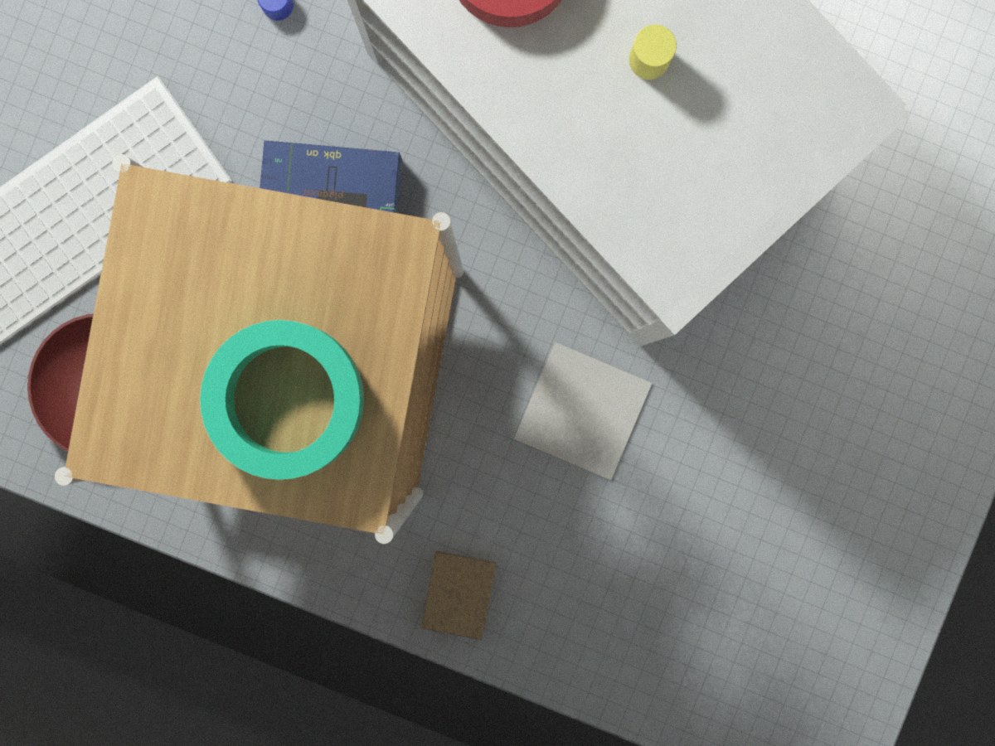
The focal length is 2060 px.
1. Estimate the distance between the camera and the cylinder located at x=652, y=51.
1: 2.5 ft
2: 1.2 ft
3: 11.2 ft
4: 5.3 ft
4
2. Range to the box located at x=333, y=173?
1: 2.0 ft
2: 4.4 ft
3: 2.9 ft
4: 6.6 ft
4
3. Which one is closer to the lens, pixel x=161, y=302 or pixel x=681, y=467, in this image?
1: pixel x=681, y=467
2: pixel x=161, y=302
2
